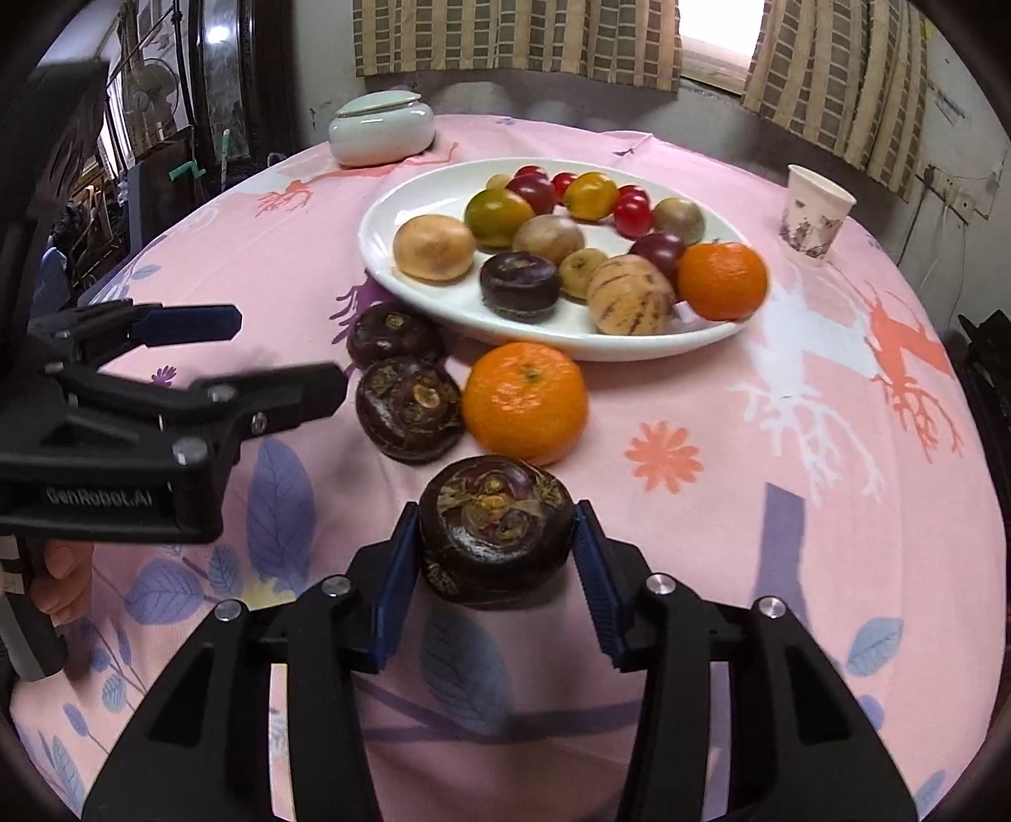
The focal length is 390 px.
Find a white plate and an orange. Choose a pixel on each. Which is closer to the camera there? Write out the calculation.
White plate: at (447, 190), depth ≈ 27.2 cm
Orange: at (524, 395), depth ≈ 12.8 cm
Depths: 12.8 < 27.2
Answer: orange
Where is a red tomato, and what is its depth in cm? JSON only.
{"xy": [633, 218], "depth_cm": 23.9}
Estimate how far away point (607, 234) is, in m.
0.25
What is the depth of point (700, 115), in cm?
64.1
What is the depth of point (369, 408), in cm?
13.6
